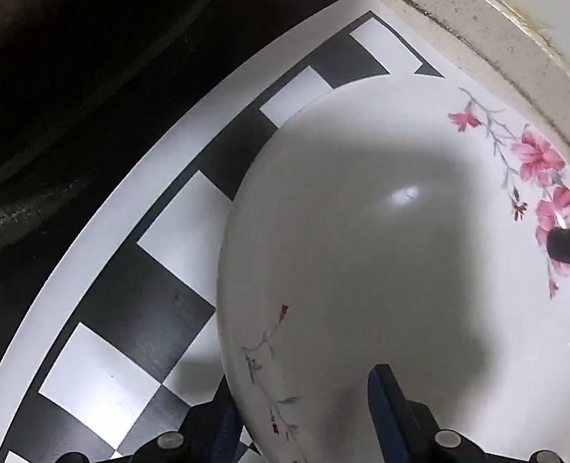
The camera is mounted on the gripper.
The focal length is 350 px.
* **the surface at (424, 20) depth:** 0.20 m
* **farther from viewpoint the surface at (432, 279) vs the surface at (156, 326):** The surface at (432, 279)
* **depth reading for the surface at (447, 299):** 0.15 m
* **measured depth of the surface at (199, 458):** 0.07 m
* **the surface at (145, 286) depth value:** 0.13 m
